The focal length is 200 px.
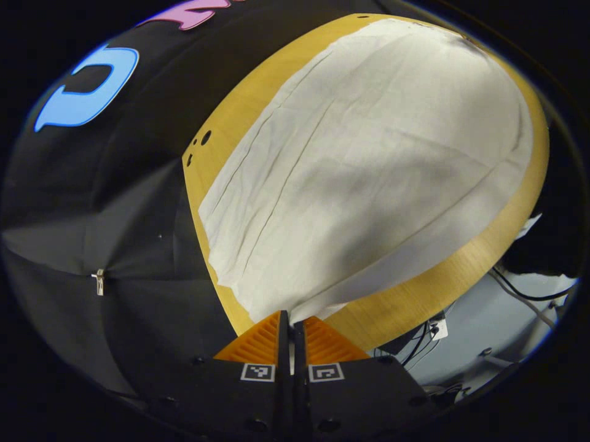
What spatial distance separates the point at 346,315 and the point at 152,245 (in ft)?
2.43

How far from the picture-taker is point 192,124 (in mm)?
538

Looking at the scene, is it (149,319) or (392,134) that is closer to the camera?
(392,134)

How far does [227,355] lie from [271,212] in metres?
0.19

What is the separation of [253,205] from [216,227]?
108 millimetres

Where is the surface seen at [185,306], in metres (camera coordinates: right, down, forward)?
(-0.380, 0.336, 0.545)

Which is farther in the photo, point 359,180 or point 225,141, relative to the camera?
point 225,141

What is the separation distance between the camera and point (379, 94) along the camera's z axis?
0.17 m

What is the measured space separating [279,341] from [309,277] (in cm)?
9.3

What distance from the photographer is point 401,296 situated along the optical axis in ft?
0.46

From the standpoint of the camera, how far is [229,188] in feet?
1.08

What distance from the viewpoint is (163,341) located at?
448 millimetres

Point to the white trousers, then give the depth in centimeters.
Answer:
(366,166), 16.8 centimeters

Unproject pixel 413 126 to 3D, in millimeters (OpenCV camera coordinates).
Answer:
(112, -101, 140)

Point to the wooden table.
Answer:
(447, 279)

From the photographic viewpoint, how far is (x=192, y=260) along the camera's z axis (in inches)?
24.58

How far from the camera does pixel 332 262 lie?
16.9cm

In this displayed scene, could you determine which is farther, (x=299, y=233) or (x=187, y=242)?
(x=187, y=242)

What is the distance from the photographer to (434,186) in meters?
0.13
